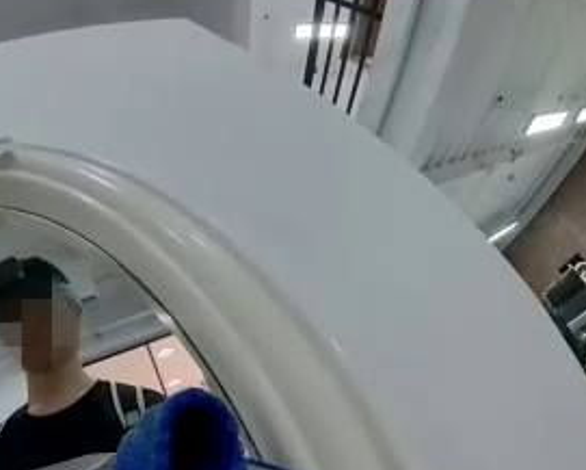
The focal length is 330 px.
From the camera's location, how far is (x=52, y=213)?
18.4cm

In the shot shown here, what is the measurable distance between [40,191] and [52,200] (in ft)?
0.05

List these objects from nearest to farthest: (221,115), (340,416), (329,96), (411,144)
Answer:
1. (340,416)
2. (221,115)
3. (411,144)
4. (329,96)

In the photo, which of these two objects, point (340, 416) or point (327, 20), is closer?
point (340, 416)

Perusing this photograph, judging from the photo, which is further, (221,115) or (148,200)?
(221,115)

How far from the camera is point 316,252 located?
236mm

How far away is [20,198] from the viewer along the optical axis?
18.4 cm

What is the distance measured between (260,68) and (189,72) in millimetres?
110

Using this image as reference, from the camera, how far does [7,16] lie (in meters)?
2.22

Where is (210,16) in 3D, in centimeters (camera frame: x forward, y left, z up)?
(365.7, 77.2, 265.9)

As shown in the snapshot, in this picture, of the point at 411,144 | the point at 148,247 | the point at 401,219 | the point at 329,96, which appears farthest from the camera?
the point at 329,96

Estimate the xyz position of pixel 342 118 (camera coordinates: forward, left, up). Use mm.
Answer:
(412, -63, 137)

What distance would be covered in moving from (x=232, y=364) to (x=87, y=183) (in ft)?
0.48

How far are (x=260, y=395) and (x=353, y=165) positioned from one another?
0.820ft

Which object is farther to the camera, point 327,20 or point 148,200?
point 327,20

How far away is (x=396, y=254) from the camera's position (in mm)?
258

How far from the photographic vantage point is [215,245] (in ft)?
0.55

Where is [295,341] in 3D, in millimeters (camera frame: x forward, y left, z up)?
(146, -3, -46)

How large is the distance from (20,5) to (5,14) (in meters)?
0.18

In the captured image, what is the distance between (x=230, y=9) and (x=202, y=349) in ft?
14.71

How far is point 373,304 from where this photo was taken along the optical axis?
21.7cm

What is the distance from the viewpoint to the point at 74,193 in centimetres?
17.6

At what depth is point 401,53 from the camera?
221.1 centimetres
